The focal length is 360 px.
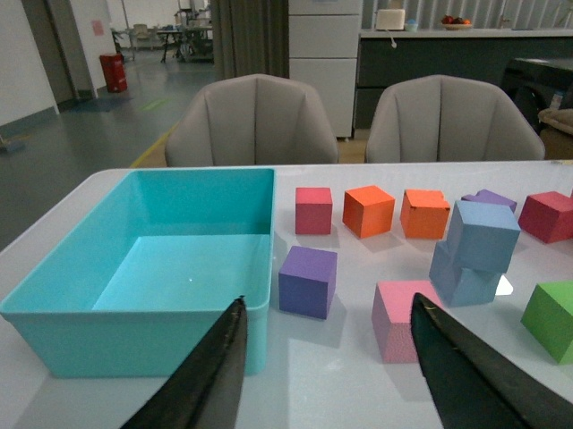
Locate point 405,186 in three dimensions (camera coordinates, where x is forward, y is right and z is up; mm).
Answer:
(761, 254, 71)

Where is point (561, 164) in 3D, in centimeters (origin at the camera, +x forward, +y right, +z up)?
(86.2, 67.2, 13.6)

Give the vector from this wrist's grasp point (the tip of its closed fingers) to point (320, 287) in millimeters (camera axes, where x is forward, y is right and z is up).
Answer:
(301, 29, -55)

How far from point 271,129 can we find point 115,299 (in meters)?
0.71

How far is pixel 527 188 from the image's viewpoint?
745 millimetres

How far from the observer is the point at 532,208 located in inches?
22.58

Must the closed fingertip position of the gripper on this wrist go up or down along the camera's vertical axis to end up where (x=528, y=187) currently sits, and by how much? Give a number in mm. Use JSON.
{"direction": "up", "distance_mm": 90}

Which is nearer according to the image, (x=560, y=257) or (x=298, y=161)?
(x=560, y=257)

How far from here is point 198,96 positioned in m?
1.04

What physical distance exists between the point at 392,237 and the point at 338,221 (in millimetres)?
98

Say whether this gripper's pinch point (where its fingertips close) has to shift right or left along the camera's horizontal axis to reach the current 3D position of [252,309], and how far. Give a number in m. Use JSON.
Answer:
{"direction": "left", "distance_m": 0.037}

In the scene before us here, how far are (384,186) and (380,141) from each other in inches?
10.42

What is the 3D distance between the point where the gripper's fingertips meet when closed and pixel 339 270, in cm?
42.3

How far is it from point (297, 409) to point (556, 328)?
28.0 cm

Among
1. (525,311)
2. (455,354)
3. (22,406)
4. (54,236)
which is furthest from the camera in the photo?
(54,236)

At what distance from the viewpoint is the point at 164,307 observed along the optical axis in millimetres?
453

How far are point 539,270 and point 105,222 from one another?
0.61 meters

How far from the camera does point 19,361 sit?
38.3cm

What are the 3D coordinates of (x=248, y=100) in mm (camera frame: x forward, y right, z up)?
(1049, -111, 351)

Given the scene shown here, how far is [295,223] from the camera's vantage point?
58.4 cm

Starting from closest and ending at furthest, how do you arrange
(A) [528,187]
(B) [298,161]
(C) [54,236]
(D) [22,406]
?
(D) [22,406] → (C) [54,236] → (A) [528,187] → (B) [298,161]

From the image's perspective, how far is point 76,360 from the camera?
0.34m

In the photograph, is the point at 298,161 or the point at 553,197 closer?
the point at 553,197

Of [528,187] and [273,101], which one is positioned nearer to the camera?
[528,187]

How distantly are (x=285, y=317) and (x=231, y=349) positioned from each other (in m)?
0.37

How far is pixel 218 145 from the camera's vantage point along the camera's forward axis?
3.478ft

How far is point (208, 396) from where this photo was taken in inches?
2.59
